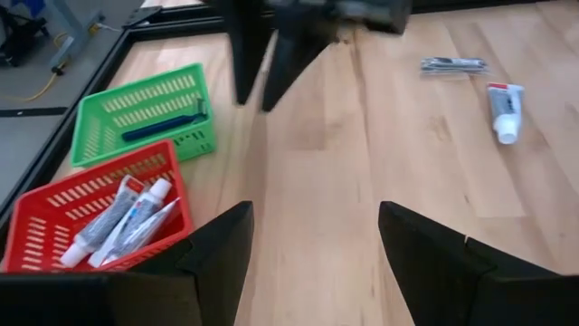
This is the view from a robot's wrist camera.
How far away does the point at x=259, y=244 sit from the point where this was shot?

0.279 m

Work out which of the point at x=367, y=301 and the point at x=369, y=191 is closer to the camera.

The point at x=367, y=301

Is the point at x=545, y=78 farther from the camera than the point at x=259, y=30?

Yes

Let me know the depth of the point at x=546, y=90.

0.343 m

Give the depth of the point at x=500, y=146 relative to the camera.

0.307 m

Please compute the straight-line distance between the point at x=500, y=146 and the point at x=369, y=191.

0.150 m

